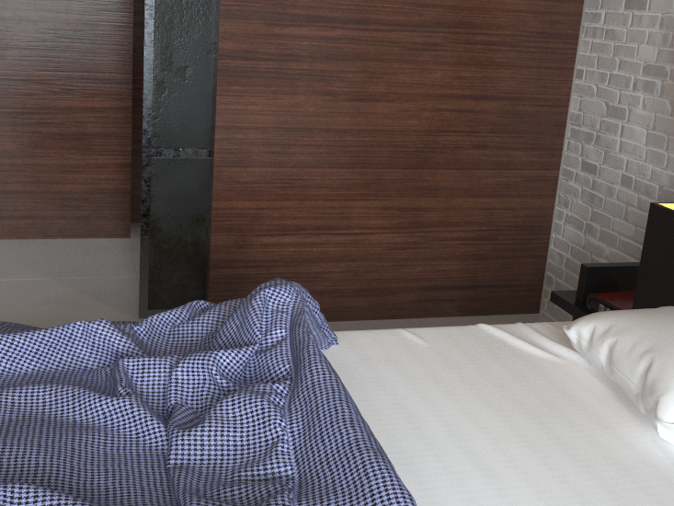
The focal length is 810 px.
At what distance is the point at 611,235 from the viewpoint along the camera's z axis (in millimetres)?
3256

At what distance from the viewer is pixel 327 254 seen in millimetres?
3361

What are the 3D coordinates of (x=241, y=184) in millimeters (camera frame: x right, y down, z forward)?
(-375, -269, 3157)

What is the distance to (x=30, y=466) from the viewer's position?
1.37 meters

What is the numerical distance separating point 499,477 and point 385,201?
1845 millimetres

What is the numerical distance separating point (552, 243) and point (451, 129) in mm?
726

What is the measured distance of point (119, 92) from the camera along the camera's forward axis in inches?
161

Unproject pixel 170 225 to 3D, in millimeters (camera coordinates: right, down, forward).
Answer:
(-667, -109, 3223)

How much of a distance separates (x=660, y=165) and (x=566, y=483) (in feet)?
5.53

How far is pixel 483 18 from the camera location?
128 inches

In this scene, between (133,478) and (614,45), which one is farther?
(614,45)

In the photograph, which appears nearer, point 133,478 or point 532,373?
point 133,478

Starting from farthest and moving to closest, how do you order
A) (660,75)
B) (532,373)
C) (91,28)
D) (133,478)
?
(91,28), (660,75), (532,373), (133,478)

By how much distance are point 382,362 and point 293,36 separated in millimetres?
1468

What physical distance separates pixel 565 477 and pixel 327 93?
1886mm

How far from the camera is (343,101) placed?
317 cm

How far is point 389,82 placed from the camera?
10.5 ft

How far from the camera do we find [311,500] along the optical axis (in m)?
1.32

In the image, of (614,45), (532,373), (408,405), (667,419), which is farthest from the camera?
(614,45)

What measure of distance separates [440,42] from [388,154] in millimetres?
489

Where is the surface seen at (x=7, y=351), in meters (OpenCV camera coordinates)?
(-0.70, 0.21, 1.71)

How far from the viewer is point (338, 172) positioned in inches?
128
